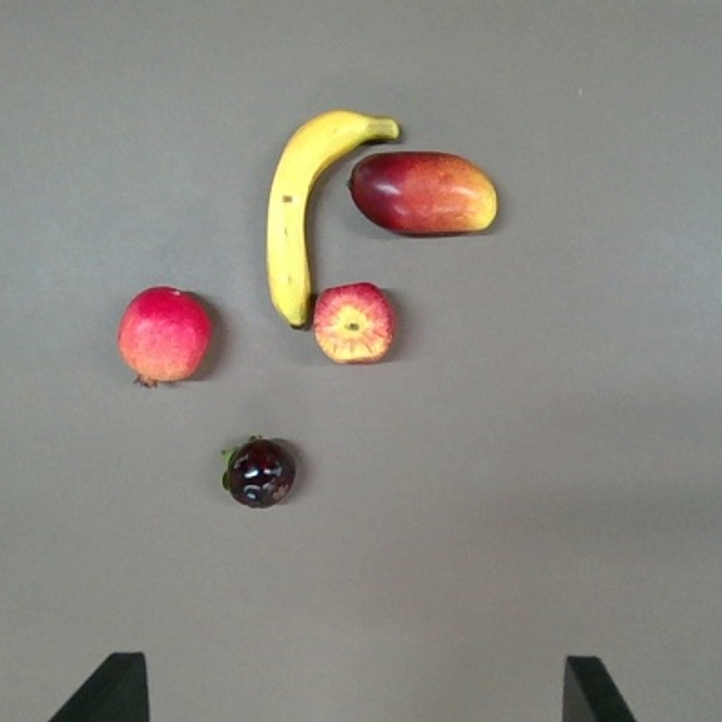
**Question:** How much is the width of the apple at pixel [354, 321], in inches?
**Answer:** The apple at pixel [354, 321]: about 2.6in.

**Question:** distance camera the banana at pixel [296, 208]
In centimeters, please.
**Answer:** Roughly 58.5cm.

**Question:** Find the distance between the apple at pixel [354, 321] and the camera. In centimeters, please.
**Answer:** Roughly 56.9cm.

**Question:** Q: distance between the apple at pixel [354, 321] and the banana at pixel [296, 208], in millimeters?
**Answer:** It comes to 110mm.

